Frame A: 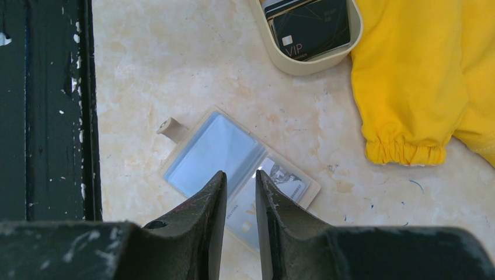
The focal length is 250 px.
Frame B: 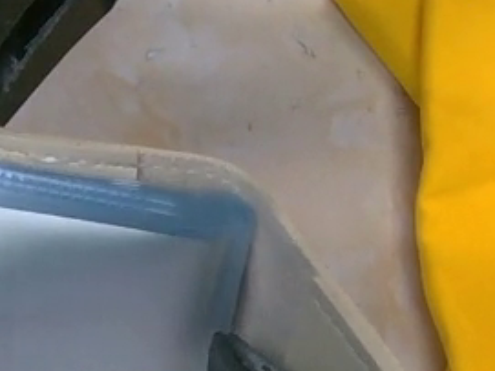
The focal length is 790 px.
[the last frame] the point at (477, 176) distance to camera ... 10.5 in.
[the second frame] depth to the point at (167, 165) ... 5.5 in.
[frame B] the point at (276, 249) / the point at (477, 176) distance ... 5.7 in.
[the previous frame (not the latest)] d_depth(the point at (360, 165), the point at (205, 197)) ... 7.5 in.
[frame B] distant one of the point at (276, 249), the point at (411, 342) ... The point at (411, 342).
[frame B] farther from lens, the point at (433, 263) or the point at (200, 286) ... The point at (433, 263).
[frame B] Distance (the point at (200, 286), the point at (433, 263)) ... 5.3 in.
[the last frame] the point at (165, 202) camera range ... 5.4 in.
